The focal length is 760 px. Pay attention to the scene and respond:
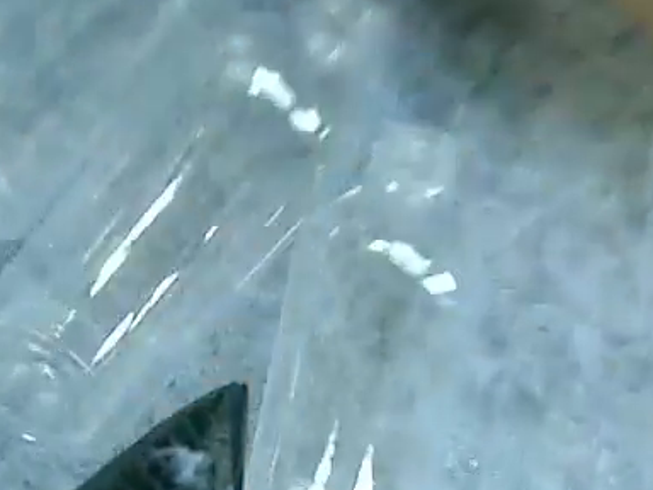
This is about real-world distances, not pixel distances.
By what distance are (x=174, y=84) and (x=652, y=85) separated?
0.109 meters

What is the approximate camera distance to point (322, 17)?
0.175 m

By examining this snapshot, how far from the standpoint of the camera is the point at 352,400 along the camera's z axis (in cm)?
18.9

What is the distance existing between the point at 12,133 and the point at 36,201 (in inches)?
0.64

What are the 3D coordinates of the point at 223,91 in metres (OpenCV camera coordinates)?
(-0.024, -0.035, 0.177)

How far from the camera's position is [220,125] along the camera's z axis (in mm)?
178

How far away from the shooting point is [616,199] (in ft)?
0.592

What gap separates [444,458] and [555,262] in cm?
5.6

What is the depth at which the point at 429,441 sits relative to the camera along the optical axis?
7.54 inches

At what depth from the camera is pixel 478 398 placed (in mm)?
189

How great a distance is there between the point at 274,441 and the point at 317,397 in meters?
0.016

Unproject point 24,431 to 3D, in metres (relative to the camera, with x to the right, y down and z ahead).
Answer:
(-0.075, 0.047, 0.191)

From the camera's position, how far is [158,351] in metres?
0.187

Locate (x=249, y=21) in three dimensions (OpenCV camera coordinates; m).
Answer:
(-0.017, -0.051, 0.175)

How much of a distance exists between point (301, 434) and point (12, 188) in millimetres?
91

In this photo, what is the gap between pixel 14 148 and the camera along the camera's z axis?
179mm

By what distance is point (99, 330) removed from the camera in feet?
0.611

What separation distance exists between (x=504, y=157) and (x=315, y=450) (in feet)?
0.280
